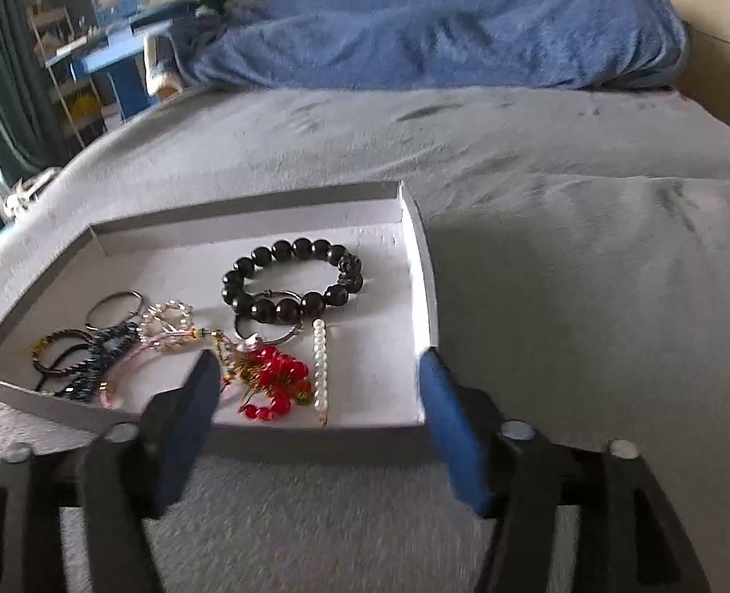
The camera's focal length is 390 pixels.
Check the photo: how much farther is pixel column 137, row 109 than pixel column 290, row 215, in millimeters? 1260
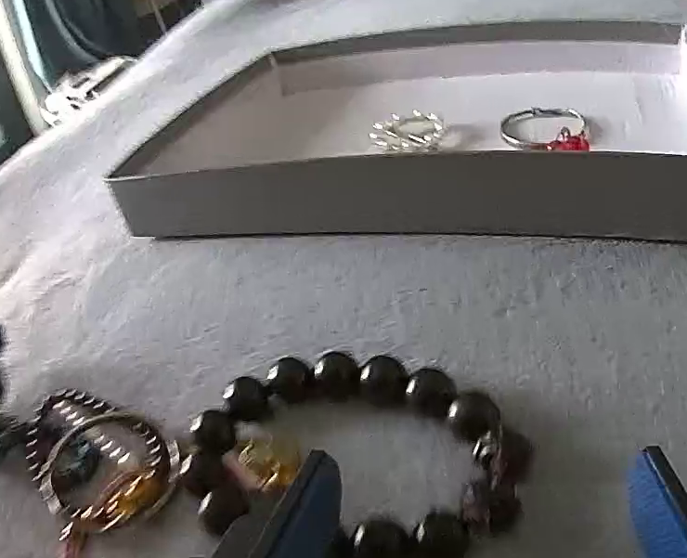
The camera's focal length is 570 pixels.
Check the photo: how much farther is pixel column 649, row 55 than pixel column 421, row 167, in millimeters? 97
